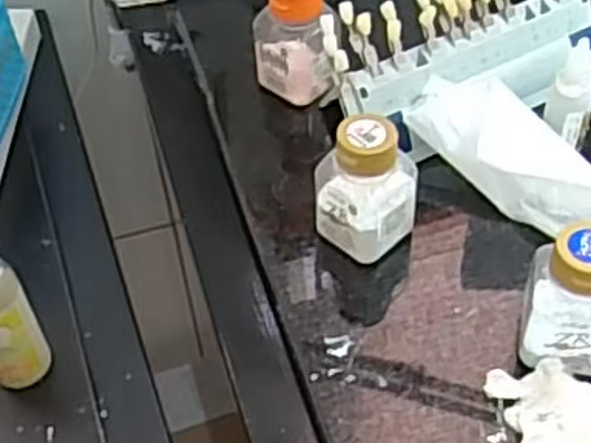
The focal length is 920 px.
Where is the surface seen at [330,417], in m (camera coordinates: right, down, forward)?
(0.016, 0.089, 0.419)

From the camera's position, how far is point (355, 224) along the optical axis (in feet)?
1.490

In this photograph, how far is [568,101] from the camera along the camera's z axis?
1.606 feet

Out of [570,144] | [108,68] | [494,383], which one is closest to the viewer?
[494,383]

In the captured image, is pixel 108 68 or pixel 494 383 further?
pixel 108 68

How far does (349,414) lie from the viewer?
1.371 feet

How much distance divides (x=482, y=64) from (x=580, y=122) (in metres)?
0.067

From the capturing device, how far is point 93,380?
1.700 feet

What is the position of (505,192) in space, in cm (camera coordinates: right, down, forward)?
(11.2, -1.6, 48.9)

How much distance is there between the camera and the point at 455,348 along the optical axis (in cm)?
44.0

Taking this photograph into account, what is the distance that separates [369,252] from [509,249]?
0.075 metres

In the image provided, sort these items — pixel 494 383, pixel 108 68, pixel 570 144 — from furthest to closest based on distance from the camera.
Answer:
pixel 108 68 > pixel 570 144 > pixel 494 383

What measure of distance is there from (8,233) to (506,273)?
0.328 metres

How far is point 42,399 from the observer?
517mm

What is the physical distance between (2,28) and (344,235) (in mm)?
279

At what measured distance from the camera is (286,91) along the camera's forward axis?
549 mm

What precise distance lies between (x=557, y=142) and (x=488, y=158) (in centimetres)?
4.9

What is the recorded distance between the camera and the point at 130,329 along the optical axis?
54.3cm

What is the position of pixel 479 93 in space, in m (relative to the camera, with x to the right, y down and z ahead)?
(0.101, -0.070, 0.503)

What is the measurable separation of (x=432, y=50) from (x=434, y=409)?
8.11 inches

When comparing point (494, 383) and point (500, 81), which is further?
point (500, 81)

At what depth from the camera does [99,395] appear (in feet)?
1.677

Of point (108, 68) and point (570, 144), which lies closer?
point (570, 144)
